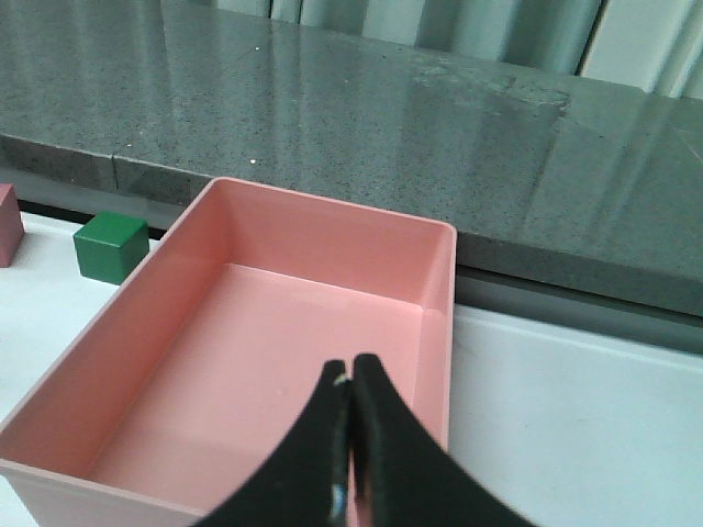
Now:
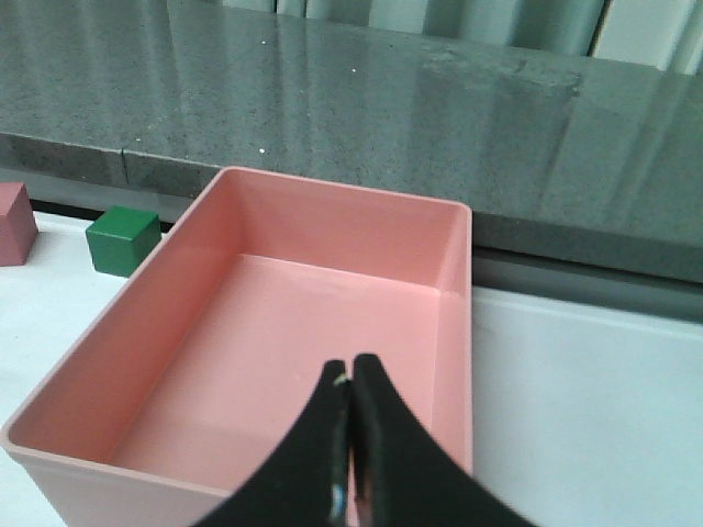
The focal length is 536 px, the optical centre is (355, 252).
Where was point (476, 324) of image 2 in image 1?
[457, 341]
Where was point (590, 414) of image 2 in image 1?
[563, 435]
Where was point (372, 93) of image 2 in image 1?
[364, 106]
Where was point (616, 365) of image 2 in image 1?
[591, 386]
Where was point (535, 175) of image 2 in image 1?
[520, 196]
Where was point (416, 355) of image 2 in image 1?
[398, 371]
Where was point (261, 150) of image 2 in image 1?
[252, 161]
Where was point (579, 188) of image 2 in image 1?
[562, 211]
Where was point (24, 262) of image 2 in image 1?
[9, 265]
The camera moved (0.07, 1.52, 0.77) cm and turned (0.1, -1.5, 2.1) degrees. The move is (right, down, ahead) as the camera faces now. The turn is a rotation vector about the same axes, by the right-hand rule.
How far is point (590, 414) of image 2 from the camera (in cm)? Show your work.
Match in image 1: (563, 435)
Lens distortion: small
With the camera's turn undone = (563, 435) rotated by (-0.1, 1.5, -2.1) degrees = (586, 430)
Disparity in y = 430 - 414 = 16 px
Pixels from centre = 430 - 252 = 178 px
Depth = (focal length × move down - pixels from centre × move ahead) / disparity = (536 × 1.52 - 178 × 0.77) / 16 = (814.72 - 137.06) / 16 = 677.66 / 16 = 42.4 cm
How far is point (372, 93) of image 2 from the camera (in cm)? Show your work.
Match in image 1: (364, 106)
Lens distortion: small
With the camera's turn undone = (364, 106) rotated by (-0.1, 1.5, -2.1) degrees = (373, 106)
Disparity in y = 106 - 93 = 13 px
Pixels from centre = 106 - 252 = -146 px
Depth = (focal length × move down - pixels from centre × move ahead) / disparity = (536 × 1.52 - (-146) × 0.77) / 13 = (814.72 - (-112.42)) / 13 = 927.14 / 13 = 71.3 cm
